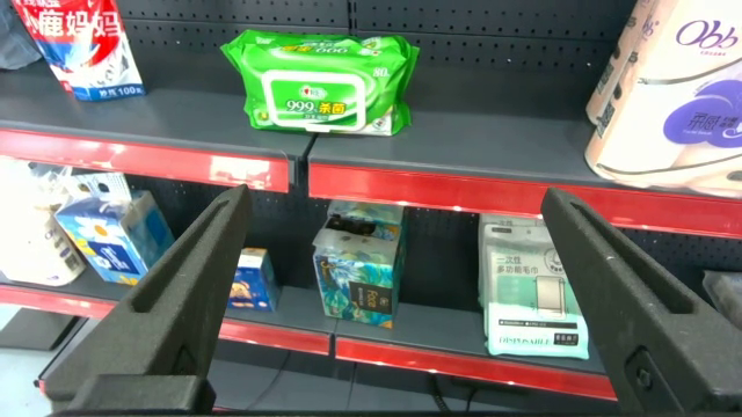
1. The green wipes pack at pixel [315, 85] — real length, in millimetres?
Roughly 183 millimetres
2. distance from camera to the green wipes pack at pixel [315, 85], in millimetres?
Roughly 416 millimetres
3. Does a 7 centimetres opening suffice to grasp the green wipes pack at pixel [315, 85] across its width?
No
